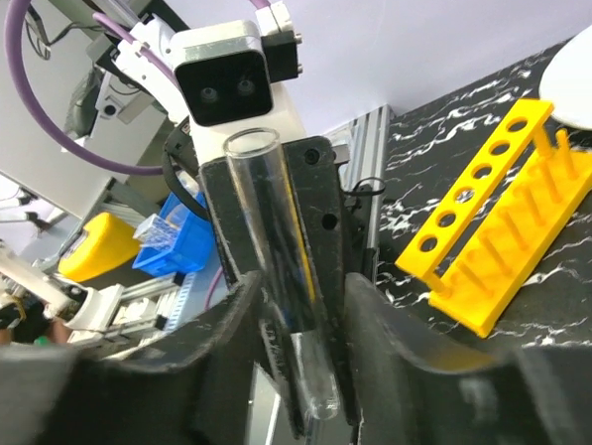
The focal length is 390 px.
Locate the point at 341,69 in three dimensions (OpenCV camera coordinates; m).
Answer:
(0.085, -0.283, 0.717)

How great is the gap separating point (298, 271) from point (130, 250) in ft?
5.980

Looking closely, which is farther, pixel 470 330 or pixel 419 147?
pixel 419 147

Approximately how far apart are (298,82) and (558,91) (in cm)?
45.4

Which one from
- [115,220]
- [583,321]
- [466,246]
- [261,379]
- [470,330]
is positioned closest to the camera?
[583,321]

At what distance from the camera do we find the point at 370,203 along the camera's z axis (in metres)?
0.612

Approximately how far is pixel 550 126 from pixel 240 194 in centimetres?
51.5

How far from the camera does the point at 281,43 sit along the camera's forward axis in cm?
17.9

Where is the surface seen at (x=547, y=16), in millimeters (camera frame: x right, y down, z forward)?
(371, -303, 558)

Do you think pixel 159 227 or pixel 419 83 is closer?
pixel 419 83

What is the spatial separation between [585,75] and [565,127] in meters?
0.067

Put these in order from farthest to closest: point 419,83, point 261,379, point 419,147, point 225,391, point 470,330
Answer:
point 419,83, point 419,147, point 261,379, point 470,330, point 225,391

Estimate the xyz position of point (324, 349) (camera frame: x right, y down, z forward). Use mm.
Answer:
(11, 47, 145)

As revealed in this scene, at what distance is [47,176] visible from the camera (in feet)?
6.514

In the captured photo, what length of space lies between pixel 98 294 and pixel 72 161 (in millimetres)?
1320

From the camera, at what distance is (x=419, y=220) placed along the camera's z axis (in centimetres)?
53.5

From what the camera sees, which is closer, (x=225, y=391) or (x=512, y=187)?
(x=225, y=391)

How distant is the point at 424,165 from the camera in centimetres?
59.2

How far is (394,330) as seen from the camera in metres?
0.085

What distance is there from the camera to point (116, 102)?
859 mm

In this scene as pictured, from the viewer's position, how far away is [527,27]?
57.7cm

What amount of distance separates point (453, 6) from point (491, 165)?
0.333 metres

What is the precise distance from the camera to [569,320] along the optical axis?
346mm
